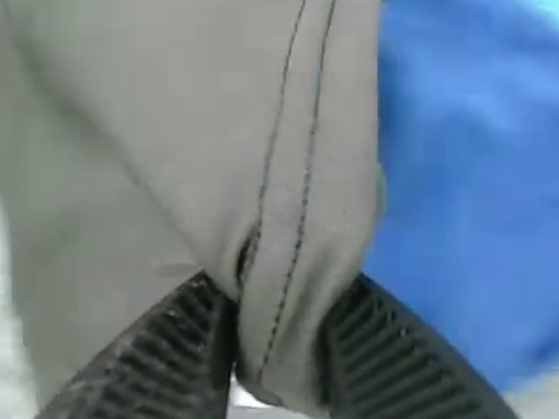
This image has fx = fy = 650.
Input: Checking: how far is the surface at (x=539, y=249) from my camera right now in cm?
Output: 22.0 cm.
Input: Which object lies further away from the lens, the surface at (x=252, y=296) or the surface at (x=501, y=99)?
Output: The surface at (x=501, y=99).
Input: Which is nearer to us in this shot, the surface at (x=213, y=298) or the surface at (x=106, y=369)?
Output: The surface at (x=106, y=369).
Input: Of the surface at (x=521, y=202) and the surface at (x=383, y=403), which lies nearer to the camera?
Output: The surface at (x=383, y=403).
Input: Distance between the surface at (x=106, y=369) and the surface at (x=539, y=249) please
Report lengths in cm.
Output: 16.8 cm.
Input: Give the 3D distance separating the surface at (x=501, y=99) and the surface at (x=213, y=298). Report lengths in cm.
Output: 13.6 cm.
